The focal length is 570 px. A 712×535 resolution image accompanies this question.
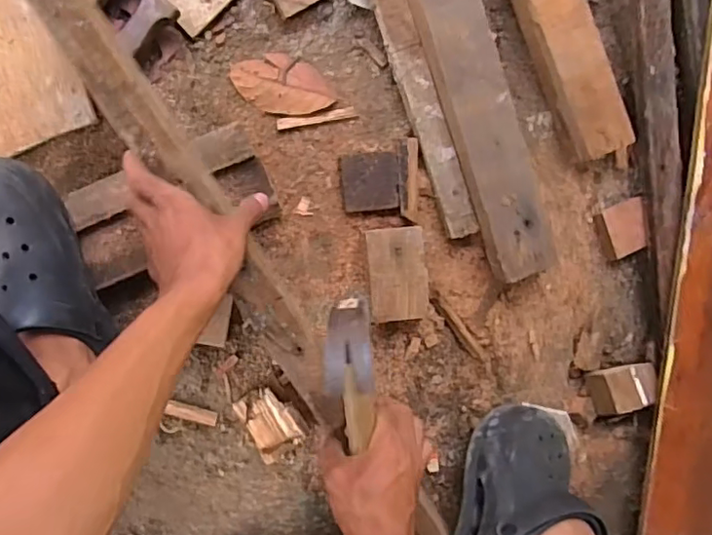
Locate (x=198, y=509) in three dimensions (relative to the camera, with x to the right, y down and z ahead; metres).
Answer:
(-0.181, 0.272, 0.635)

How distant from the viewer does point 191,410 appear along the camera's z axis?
2.049 ft

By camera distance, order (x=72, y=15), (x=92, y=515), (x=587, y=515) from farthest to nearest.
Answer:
(x=587, y=515) → (x=72, y=15) → (x=92, y=515)

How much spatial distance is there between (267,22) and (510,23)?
263 mm

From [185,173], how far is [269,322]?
152 mm

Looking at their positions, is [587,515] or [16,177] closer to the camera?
[16,177]

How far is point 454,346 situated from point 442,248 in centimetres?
11.3

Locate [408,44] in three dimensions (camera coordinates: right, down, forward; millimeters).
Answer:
(51, -232, 605)

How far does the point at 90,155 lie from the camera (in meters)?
0.588

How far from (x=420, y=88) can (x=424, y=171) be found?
86mm

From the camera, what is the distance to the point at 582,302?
0.681 metres

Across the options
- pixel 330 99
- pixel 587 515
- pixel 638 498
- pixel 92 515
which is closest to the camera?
pixel 92 515

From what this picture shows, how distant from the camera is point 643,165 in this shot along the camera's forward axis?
649 millimetres

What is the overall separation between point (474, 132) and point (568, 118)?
0.362 feet

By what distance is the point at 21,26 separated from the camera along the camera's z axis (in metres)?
0.553

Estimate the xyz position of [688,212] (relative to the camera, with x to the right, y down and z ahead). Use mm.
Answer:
(336, -57, 634)

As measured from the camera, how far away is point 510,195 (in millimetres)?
597

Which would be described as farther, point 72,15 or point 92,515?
point 72,15

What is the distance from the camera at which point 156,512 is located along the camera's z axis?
0.632m

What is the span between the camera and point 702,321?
2.118 ft

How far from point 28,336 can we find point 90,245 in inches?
4.64

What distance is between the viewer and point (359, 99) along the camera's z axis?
63.0 centimetres
